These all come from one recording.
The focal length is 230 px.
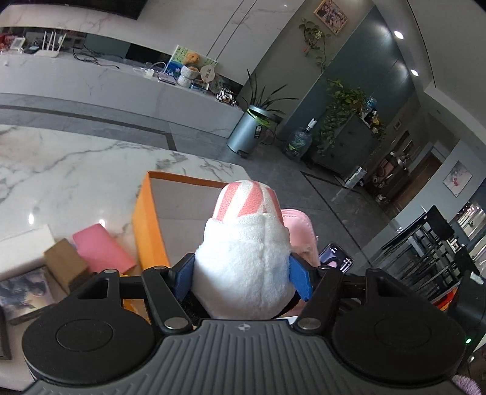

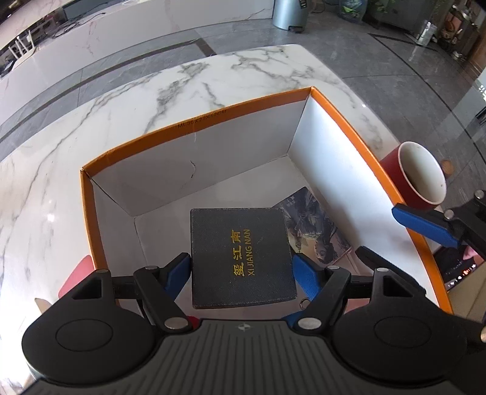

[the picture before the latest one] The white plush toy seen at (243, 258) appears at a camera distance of 128 mm.
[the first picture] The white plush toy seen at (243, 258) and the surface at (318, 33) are 2516 mm apart.
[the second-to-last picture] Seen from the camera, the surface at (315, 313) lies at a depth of 64 mm.
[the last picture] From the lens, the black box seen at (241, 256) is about 145 mm away.
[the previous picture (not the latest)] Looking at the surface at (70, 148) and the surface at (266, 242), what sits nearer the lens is the surface at (266, 242).
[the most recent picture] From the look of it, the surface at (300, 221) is 226 mm from the camera.
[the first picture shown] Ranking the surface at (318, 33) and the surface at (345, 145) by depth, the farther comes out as the surface at (345, 145).
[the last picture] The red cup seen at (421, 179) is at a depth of 221 mm.
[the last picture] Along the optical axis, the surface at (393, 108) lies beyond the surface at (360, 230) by 751 mm.
